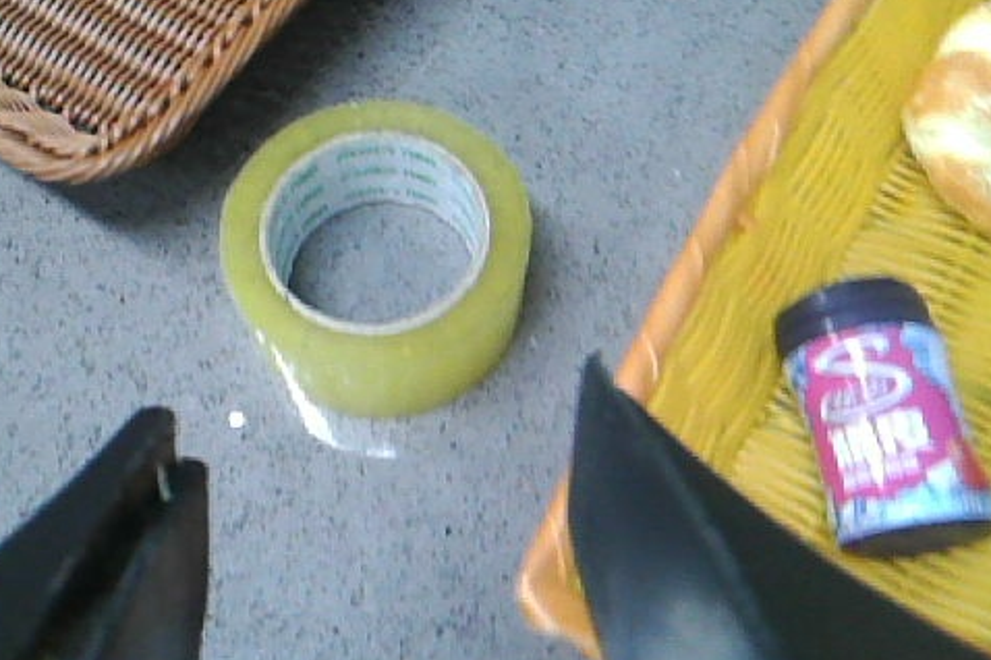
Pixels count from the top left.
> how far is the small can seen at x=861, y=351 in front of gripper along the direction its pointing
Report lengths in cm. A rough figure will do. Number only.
18
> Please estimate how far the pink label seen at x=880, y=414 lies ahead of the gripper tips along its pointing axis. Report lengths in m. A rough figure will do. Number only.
0.17
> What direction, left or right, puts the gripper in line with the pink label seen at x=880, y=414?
right
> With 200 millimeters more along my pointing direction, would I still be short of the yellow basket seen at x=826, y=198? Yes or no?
yes
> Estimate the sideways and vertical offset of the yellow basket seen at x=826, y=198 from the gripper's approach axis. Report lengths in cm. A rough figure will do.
right: 16, down: 6
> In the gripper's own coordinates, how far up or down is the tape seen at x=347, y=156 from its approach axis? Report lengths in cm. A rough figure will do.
down: 5
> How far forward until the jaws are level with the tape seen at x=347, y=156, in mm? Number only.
271
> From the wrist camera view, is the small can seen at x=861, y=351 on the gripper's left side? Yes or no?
no
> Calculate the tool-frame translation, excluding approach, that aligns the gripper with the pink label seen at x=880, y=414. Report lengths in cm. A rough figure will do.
right: 15, down: 10
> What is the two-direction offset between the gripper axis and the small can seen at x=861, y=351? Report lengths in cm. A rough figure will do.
right: 15, down: 9
